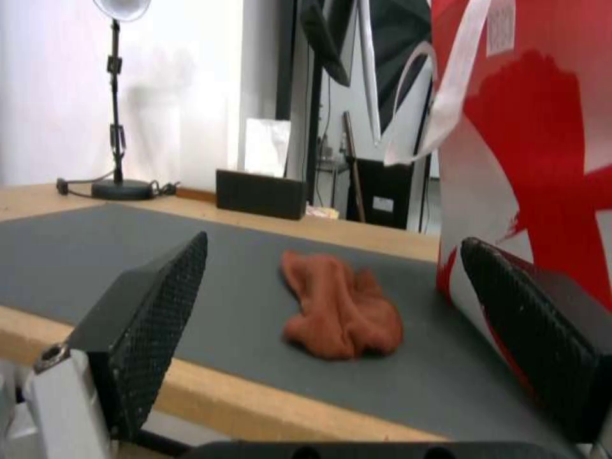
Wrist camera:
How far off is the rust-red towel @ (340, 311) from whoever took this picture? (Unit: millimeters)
309 millimeters.
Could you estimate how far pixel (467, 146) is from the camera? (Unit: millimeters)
318 millimeters.
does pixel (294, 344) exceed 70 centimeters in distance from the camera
No.
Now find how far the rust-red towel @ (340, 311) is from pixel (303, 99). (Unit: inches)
41.3 inches.
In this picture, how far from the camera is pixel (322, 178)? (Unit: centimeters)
195.6 centimeters.
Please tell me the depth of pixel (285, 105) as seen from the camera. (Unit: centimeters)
100.6 centimeters.
